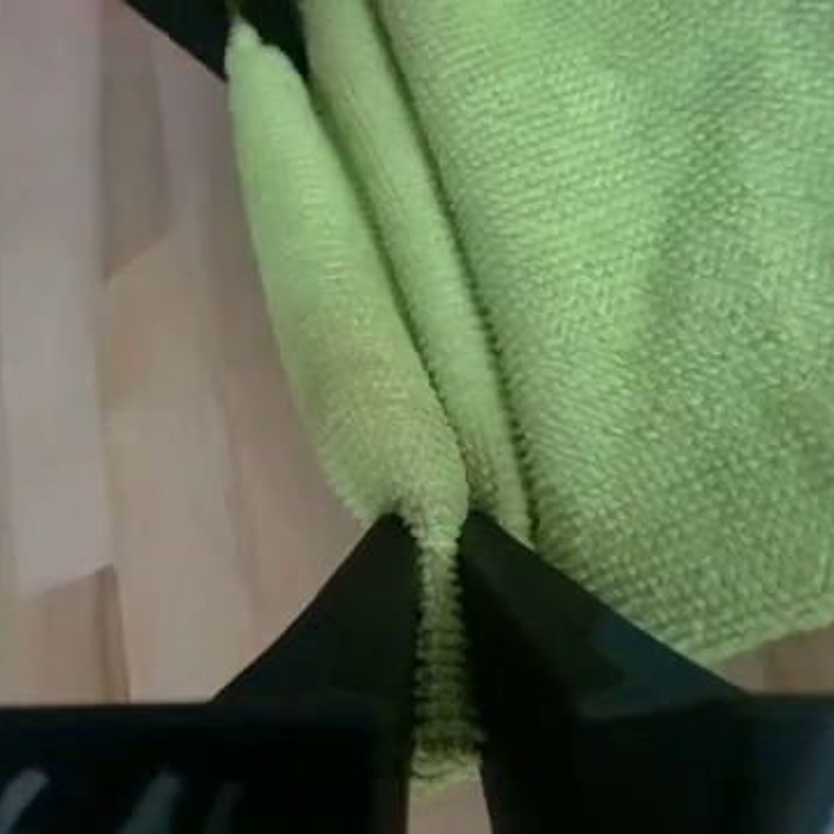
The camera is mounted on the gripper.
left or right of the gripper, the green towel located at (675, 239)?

right

